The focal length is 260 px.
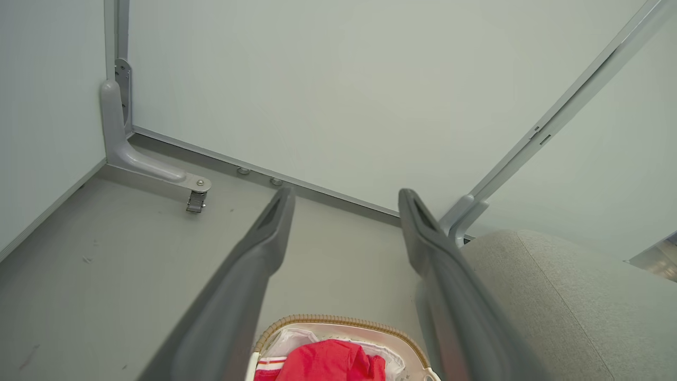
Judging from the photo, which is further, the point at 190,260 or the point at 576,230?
the point at 576,230

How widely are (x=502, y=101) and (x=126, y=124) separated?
0.960 m

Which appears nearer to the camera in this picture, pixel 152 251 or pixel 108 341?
pixel 108 341

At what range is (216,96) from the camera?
60.5 centimetres

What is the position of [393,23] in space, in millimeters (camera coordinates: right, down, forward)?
(113, -371, 523)

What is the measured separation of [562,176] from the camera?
2.605 ft

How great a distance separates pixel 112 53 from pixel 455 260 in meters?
0.657

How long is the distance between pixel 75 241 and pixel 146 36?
0.449 metres

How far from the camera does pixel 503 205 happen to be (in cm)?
86.8

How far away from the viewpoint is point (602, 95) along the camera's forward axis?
2.047 feet

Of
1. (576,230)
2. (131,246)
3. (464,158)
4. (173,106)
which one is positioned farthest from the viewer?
(576,230)

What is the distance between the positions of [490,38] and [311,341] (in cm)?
71.9

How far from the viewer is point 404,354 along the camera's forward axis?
0.469 metres

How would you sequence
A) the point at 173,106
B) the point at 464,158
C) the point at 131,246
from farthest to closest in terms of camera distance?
the point at 464,158, the point at 173,106, the point at 131,246

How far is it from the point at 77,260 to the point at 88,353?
0.600ft

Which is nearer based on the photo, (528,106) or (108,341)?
(108,341)

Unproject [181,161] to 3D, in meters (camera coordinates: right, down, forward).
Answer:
(-0.466, -0.115, 0.741)

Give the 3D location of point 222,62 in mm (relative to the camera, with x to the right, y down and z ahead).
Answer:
(-260, -309, 558)

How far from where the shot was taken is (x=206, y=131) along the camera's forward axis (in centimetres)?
66.2

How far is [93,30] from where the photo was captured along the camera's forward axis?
38.4 cm

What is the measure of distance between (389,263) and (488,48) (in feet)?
2.050

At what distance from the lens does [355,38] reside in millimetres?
540

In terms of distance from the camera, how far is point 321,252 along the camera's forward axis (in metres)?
0.731
